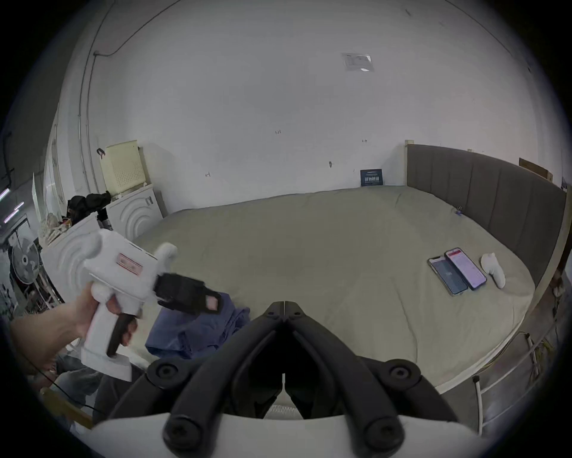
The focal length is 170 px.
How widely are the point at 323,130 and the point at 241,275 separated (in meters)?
1.08

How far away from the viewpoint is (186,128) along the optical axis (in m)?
1.09

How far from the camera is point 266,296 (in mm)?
396

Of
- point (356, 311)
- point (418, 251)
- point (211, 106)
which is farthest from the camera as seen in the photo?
point (211, 106)

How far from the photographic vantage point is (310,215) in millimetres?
797

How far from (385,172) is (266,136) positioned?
93.4cm

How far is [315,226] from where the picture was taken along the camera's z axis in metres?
0.69

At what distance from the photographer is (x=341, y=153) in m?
1.10

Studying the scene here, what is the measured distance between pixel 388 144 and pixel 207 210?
147.3 cm

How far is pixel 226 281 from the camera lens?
462 mm

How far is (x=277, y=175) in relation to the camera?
122.6 centimetres

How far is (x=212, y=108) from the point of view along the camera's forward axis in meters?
1.02

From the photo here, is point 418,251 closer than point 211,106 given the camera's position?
Yes

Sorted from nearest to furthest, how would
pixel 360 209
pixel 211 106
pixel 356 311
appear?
pixel 356 311, pixel 360 209, pixel 211 106

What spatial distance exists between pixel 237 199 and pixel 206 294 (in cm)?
122.2

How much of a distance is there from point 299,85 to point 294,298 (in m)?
1.28

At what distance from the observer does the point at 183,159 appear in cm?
122.5

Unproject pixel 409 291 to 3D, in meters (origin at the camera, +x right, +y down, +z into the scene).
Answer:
(0.291, 0.148, 0.315)

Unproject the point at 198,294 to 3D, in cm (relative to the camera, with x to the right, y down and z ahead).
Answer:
(-11.7, 8.6, 19.6)

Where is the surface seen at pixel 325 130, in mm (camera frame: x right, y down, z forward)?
(276, -694, 1042)

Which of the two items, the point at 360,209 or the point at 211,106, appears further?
the point at 211,106

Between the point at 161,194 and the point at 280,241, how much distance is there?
152.1cm

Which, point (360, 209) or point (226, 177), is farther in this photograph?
point (226, 177)
